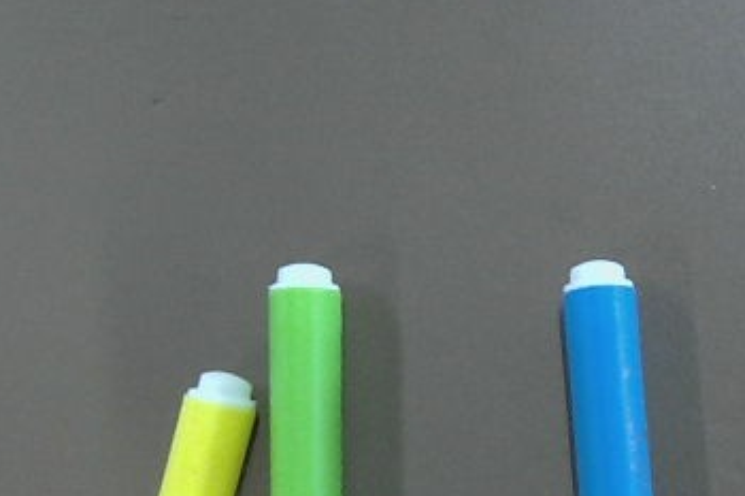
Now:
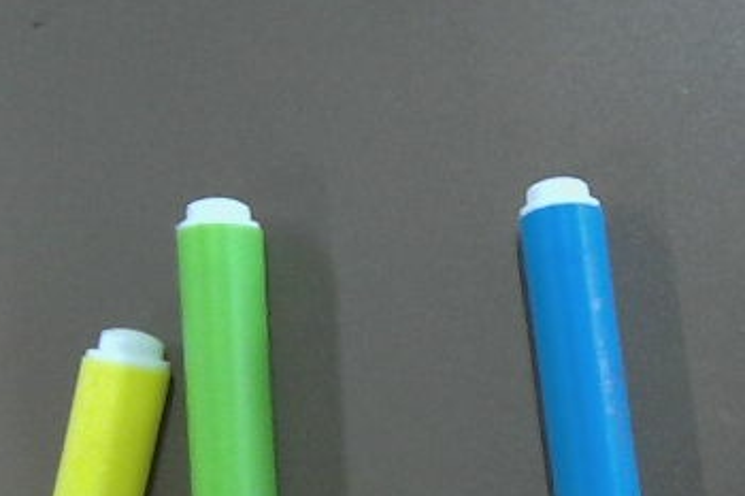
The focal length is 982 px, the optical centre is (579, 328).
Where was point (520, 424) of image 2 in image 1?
[555, 472]
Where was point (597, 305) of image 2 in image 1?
[626, 375]
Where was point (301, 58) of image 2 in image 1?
[380, 142]
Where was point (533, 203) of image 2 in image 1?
[575, 282]
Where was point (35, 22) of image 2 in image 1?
[153, 99]
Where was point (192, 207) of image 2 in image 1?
[282, 271]
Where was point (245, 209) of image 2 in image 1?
[328, 273]
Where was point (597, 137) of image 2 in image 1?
[634, 223]
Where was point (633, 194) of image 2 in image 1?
[663, 274]
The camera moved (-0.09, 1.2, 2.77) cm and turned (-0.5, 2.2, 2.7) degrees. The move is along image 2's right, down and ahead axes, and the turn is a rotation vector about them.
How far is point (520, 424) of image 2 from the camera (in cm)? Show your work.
Same point in image 1: (555, 472)
Lens distortion: small
Without the rotation = (555, 472) rotated by (0.5, -2.2, -2.7) degrees = (524, 465)
Parallax in y = 465 − 424 = 41 px
Pixels from centre = 465 − 328 = 137 px
Depth = (focal length × move down − pixels from centre × move ahead) ÷ parallax = (982 × 1.2 − 137 × 2.77) ÷ 41 = (1178.4 − 379.49) ÷ 41 = 798.91 ÷ 41 = 19.5 cm
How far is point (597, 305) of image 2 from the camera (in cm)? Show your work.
Same point in image 1: (626, 375)
Lens distortion: small
Without the rotation = (626, 375) rotated by (0.5, -2.2, -2.7) degrees = (590, 365)
Parallax in y = 365 − 305 = 60 px
Pixels from centre = 365 − 328 = 37 px
Depth = (focal length × move down − pixels from centre × move ahead) ÷ parallax = (982 × 1.2 − 37 × 2.77) ÷ 60 = (1178.4 − 102.49) ÷ 60 = 1075.91 ÷ 60 = 17.9 cm
